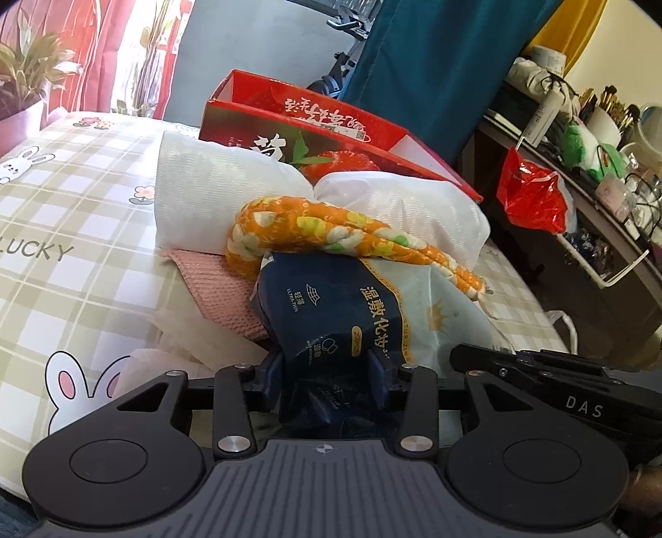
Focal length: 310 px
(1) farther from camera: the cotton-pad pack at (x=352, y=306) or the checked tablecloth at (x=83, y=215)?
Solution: The checked tablecloth
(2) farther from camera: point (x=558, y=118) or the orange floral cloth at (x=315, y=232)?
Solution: Point (x=558, y=118)
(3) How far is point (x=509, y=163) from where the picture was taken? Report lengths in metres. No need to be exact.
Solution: 0.45 m
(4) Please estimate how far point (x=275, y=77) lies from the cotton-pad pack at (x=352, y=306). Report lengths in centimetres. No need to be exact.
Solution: 206 cm
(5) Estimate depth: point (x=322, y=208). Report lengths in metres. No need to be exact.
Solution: 0.16 m
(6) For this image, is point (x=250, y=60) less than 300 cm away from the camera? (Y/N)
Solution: Y
